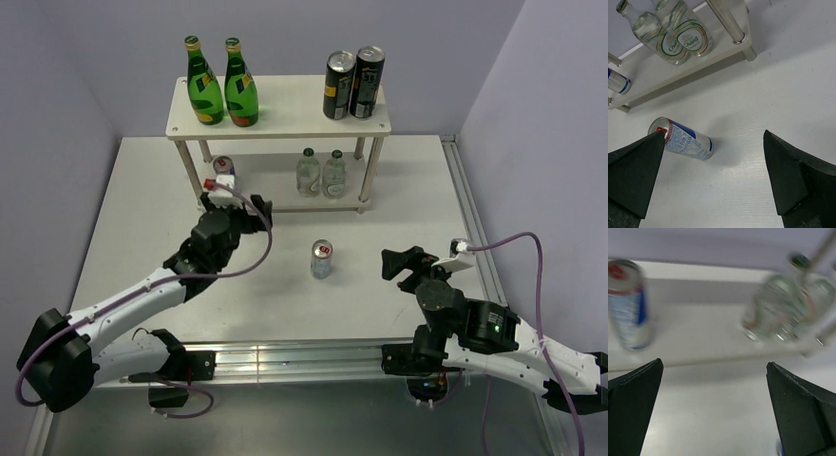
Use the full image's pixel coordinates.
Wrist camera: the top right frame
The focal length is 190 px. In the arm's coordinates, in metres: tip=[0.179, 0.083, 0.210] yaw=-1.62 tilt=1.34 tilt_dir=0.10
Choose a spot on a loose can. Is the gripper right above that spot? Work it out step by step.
Loose can: at (685, 139)
Spot straight below the gripper: (783, 167)
Error right in the picture ≈ -0.139 m
Error up in the picture ≈ 0.046 m
Picture right, in the arm's axes = (cos(yaw), sin(yaw)) = (cos(-1.62), sin(-1.62)) = (-0.049, -0.999)
Picture up, in the arm's axes = (-sin(yaw), cos(yaw)) = (0.999, -0.049)
Move = error right * picture right + error up * picture up = -0.139 * (-0.049, -0.999) + 0.046 * (0.999, -0.049) = (0.053, 0.137) m
Goal = tip + move = (0.179, 0.083) + (0.053, 0.137) = (0.232, 0.220) m
Distance to move = sqrt(0.053^2 + 0.137^2) = 0.147 m
Lined up (within 0.02 m)? 0.147 >= 0.02, so no
